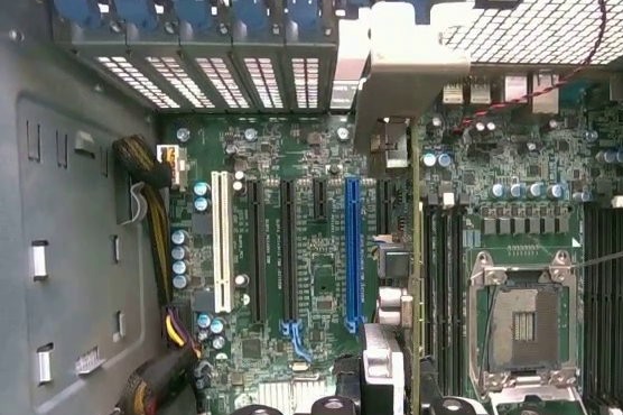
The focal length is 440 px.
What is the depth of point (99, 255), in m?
0.20
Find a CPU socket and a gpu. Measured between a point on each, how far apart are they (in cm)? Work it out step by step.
CPU socket: at (527, 322), depth ≈ 30.0 cm
Gpu: at (383, 367), depth ≈ 12.9 cm
Gap in the image plane ≈ 11.0 cm
Depth gap = 30.0 - 12.9 = 17.1 cm
Straight-line distance = √(gap in the image plane² + depth gap²) = √(11.0² + 17.1²) = 20.3 cm
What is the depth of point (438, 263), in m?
0.29
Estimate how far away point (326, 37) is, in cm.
17.6
